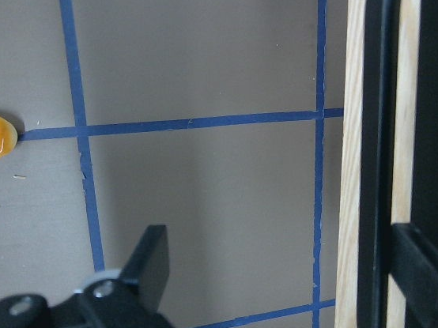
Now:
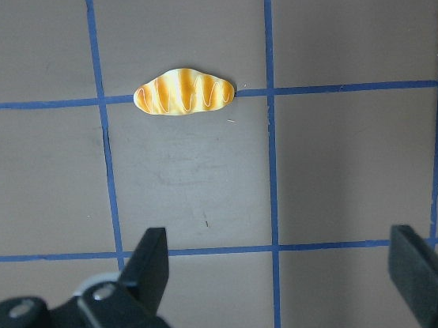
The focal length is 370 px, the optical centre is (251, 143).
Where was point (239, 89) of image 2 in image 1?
[28, 129]
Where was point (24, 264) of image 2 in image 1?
out of view
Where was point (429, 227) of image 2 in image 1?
[312, 291]
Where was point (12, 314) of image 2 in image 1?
on the gripper
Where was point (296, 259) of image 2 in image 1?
out of view
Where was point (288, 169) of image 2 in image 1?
[120, 240]
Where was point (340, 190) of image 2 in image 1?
[197, 261]
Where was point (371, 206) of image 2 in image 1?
[240, 276]
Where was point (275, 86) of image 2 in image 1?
[89, 123]
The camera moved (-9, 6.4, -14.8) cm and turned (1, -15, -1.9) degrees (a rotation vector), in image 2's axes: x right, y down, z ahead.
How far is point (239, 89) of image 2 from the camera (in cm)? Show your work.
Same point in image 1: (28, 129)
Lens distortion: small
Corrected for the turn = (28, 129) rotated by (-1, 15, 1.9) degrees = (145, 132)
Parallax in x = 145 - 239 = -94 px
Pixels from centre = 145 - 251 = -106 px
Depth = (focal length · move right - pixels from centre · move ahead) / parallax = (370 · (-9) - (-106) · (-14.8)) / (-94) = (-3330 - 1568.8) / (-94) = -4898.8 / (-94) = 52.1 cm
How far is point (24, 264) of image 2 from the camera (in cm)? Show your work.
Same point in image 1: out of view, so can't triangulate
Estimated depth ≈ 57.8 cm
